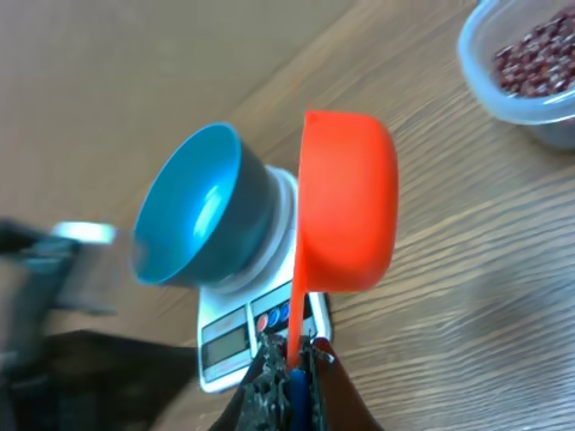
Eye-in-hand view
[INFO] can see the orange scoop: yes
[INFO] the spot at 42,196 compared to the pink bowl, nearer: not in this picture
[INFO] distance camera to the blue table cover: not in the image
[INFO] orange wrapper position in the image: orange wrapper not visible
